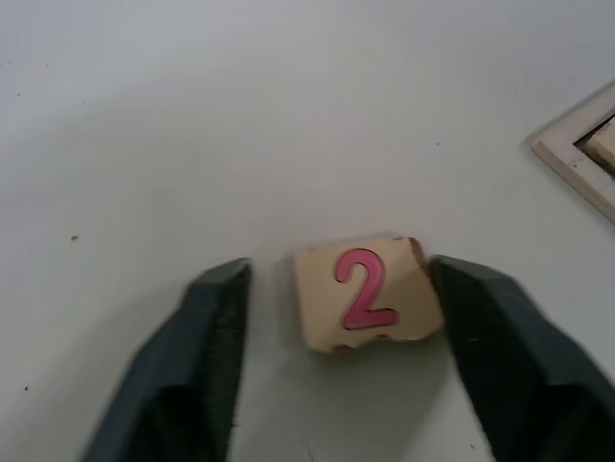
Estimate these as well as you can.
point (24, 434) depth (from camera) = 8 cm
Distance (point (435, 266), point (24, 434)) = 10 cm
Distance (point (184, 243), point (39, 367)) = 4 cm
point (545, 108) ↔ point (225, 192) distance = 11 cm
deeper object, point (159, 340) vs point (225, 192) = Point (225, 192)
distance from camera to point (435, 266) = 10 cm
